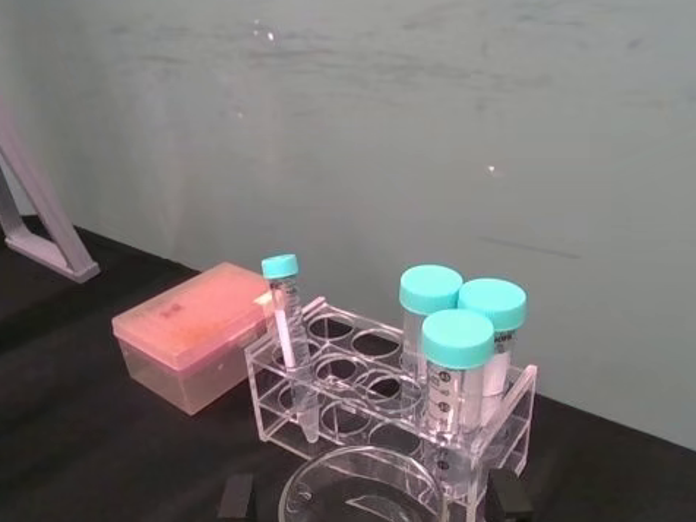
The scene depth at the surface at (92, 177) is 119.2 centimetres.
Between the surface at (573, 415) and the surface at (652, 138), the object deeper in the scene is the surface at (652, 138).
The estimated distance from the surface at (92, 177) to the surface at (573, 415) is 109.9 centimetres.
The straight-line distance between the surface at (537, 113) and the surface at (647, 443) is 36.4 centimetres.
The z-distance from the camera to the surface at (136, 132) is 103.2 centimetres.
The surface at (647, 443) sits 35.2 centimetres from the camera.
The surface at (459, 493) appears at a camera distance of 29.2 centimetres.
